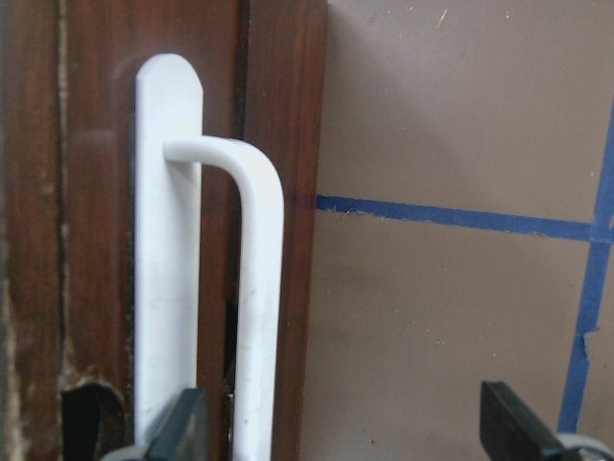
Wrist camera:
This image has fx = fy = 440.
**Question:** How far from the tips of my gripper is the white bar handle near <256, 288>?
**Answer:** Around 0.066 m, I'd say.

